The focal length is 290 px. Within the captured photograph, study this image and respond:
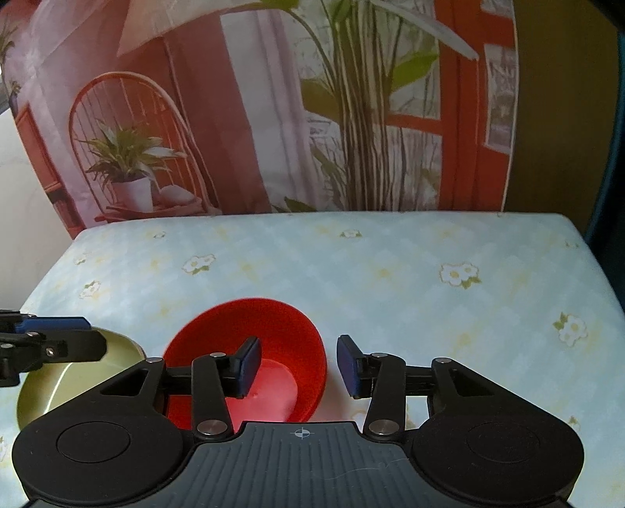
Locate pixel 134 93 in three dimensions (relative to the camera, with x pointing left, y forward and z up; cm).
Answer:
(30.1, 39.6, 32.8)

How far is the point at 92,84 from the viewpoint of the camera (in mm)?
387

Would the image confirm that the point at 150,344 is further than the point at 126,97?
No

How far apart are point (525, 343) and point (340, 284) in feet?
0.628

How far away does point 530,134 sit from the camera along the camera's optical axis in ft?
0.893

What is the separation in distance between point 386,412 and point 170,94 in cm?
52.2

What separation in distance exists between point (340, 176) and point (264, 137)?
13.2 cm

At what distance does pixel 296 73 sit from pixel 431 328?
35.3 centimetres

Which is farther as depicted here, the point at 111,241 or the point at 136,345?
the point at 111,241

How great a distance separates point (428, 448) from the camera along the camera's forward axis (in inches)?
1.82

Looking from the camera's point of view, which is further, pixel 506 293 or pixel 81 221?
pixel 81 221

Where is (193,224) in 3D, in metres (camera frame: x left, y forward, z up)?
(0.171, 0.453, 0.079)

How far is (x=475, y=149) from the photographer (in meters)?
0.318

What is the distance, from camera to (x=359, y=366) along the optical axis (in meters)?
0.098

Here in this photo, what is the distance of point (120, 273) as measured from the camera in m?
0.390

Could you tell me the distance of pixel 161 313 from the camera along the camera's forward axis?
1.016 ft

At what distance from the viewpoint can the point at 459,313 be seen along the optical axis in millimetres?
236

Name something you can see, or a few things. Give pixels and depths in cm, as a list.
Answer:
- olive-green plate (70,383): 23.0 cm
- flowered tablecloth (391,274): 29.0 cm
- red bowl (274,324): 21.5 cm
